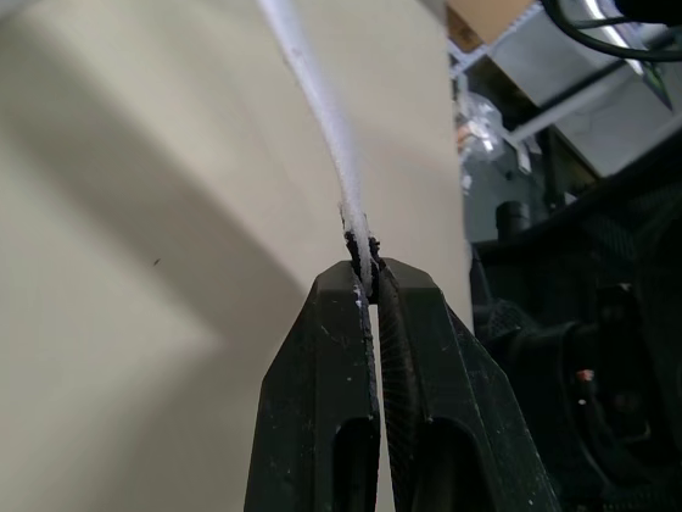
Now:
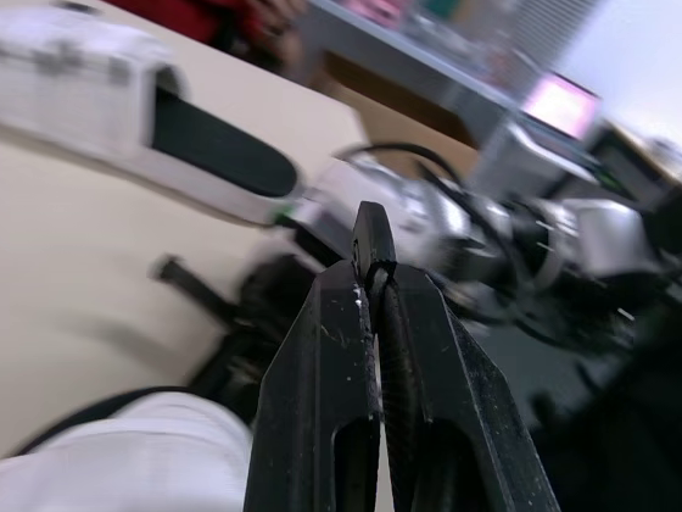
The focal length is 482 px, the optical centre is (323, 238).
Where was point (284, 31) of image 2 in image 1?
out of view
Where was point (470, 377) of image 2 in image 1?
on the gripper
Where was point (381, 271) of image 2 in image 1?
on the gripper
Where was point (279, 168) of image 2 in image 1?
out of view
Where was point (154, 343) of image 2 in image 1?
out of view
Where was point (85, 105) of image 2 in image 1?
out of view
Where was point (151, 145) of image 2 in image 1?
out of view
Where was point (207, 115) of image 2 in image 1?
out of view
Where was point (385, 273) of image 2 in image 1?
on the gripper
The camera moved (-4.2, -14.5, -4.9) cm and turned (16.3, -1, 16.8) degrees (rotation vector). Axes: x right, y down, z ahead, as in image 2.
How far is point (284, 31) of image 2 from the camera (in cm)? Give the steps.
Match in image 1: out of view, so can't triangulate
Depth by eye ≈ 83.4 cm
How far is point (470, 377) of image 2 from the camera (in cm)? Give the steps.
Match in image 1: it moves with the camera, so can't triangulate
Depth by eye ≈ 6.3 cm
